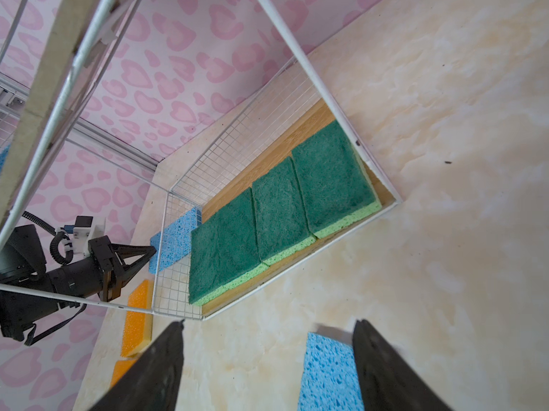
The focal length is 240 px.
> Knock the green sponge at (338,195) into the blue sponge at (176,246): which way does the blue sponge at (176,246) go on camera, right or left?
Left
> Would turning the camera right swing it away from or toward the blue sponge at (176,246)?
Away from
> If the image gets a direction arrow showing which way the gripper must move to reach the green sponge at (338,195), does it point left or right?
Right
